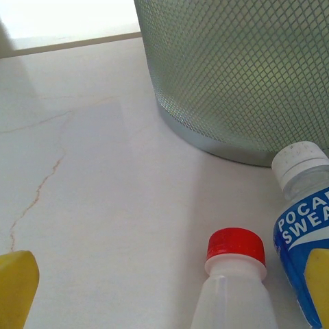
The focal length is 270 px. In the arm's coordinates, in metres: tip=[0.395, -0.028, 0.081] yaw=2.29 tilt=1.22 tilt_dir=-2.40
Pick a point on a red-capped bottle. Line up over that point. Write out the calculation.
Red-capped bottle: pixel (234, 274)
Going straight down, the gripper lands at: (179, 316)
Error right in the picture ≈ 0.028 m
Error up in the picture ≈ 0.009 m
Picture right, in the arm's axes = (cos(yaw), sin(yaw)) = (cos(2.29), sin(2.29)) = (-0.659, 0.752)
Picture up, in the arm's axes = (-sin(yaw), cos(yaw)) = (-0.752, -0.659)
Move = error right · picture right + error up · picture up = 0.028 · (-0.659, 0.752) + 0.009 · (-0.752, -0.659) = (-0.025, 0.015) m
Goal = tip + move = (0.395, -0.028) + (-0.025, 0.015) = (0.370, -0.013) m
Distance to move = √((-0.025)² + 0.015²) = 0.029 m
Lined up to begin with (within 0.02 m)? 0.029 ≥ 0.02, so no
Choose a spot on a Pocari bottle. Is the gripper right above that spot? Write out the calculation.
Pocari bottle: pixel (320, 219)
Going straight down, the gripper lands at: (179, 316)
Error right in the picture ≈ 0.060 m
Error up in the picture ≈ 0.019 m
Picture right, in the arm's axes = (cos(yaw), sin(yaw)) = (cos(2.29), sin(2.29)) = (-0.659, 0.752)
Picture up, in the arm's axes = (-sin(yaw), cos(yaw)) = (-0.752, -0.659)
Move = error right · picture right + error up · picture up = 0.060 · (-0.659, 0.752) + 0.019 · (-0.752, -0.659) = (-0.054, 0.033) m
Goal = tip + move = (0.395, -0.028) + (-0.054, 0.033) = (0.341, 0.005) m
Distance to move = √((-0.054)² + 0.033²) = 0.063 m
Lined up (within 0.02 m)? 0.063 ≥ 0.02, so no
